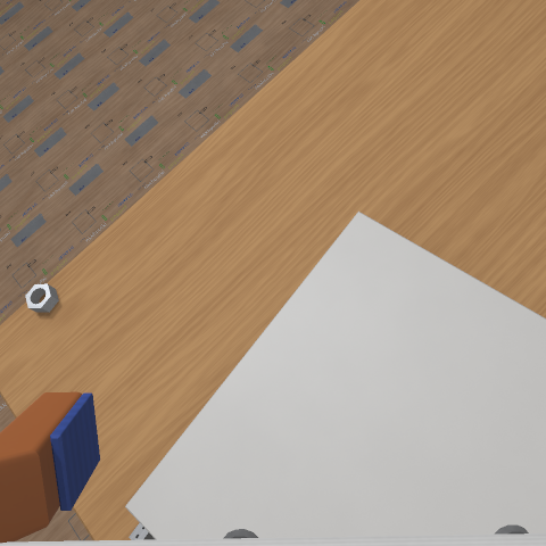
1. Gripper aimed at the box @ (x=397, y=413), within 0.046 metres? (Y/N)
N
2. How far apart are the fingertips and the nut @ (x=38, y=295)? Reply in plain English.
Distance from the claw tips to the nut @ (x=38, y=295) is estimated at 0.365 metres.
3. How far do I shift left or right to line up with the point at (x=223, y=350)? Reply in plain English.
To be in line with the point at (x=223, y=350), the fingertips should slide 0.059 metres left.
